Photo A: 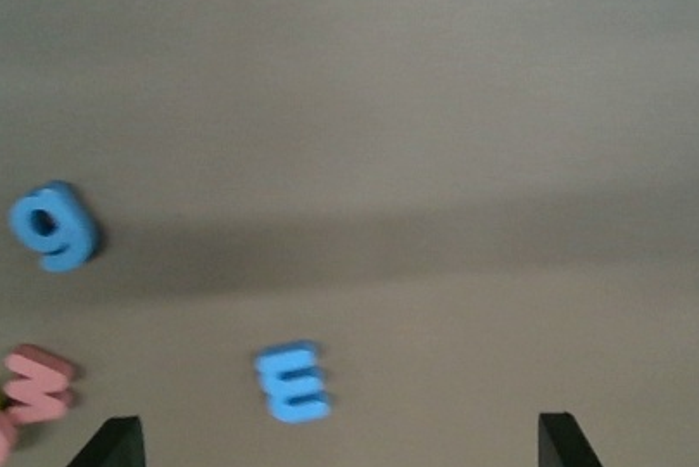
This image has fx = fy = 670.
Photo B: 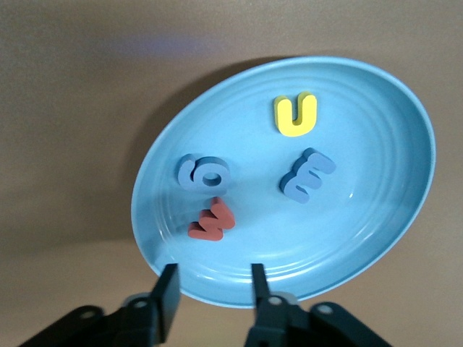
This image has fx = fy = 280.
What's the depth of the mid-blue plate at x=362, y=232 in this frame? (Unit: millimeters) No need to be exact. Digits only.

220

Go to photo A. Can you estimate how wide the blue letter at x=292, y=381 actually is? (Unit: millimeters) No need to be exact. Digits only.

27

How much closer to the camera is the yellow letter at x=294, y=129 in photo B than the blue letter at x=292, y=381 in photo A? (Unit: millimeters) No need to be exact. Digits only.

125

